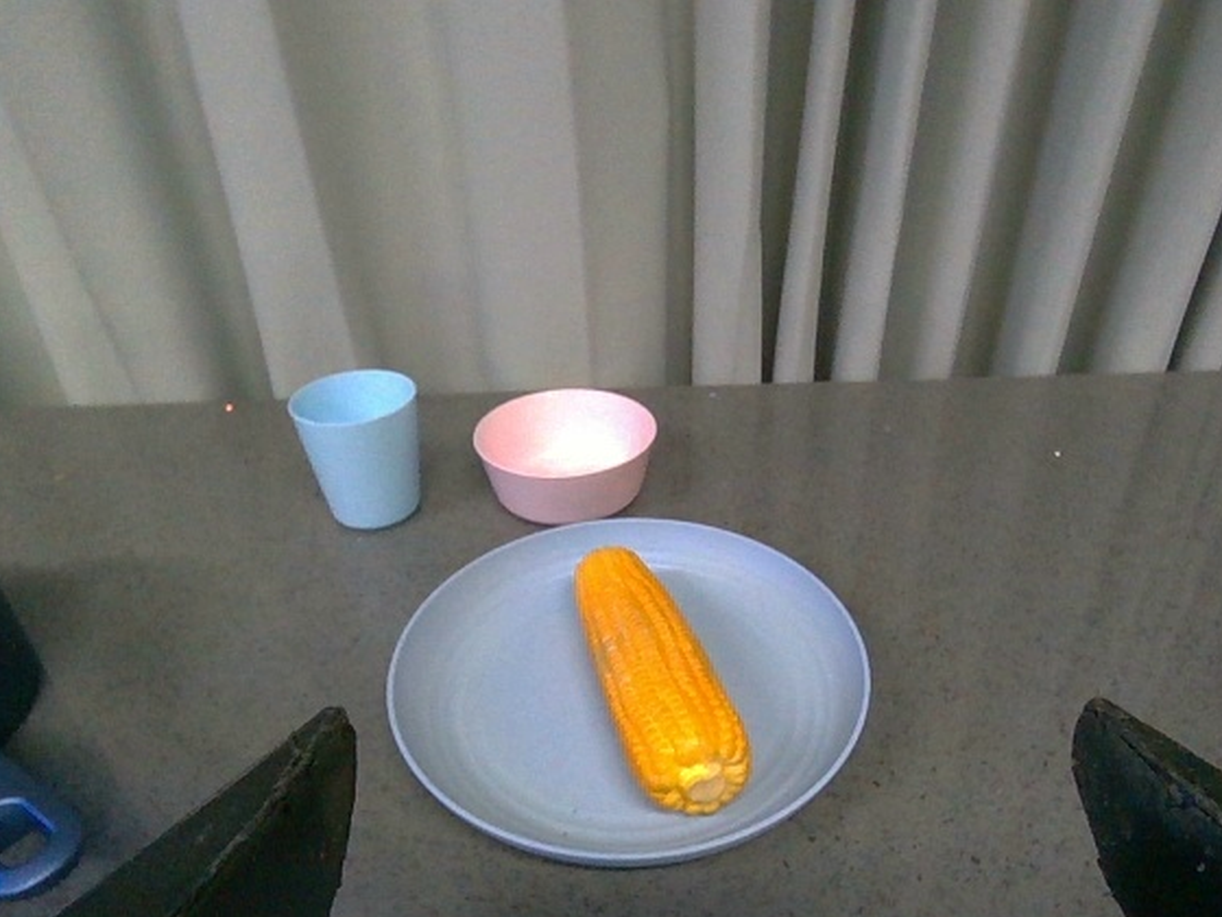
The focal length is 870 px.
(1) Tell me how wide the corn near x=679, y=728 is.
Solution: The estimated width of the corn near x=679, y=728 is 4.7 cm.
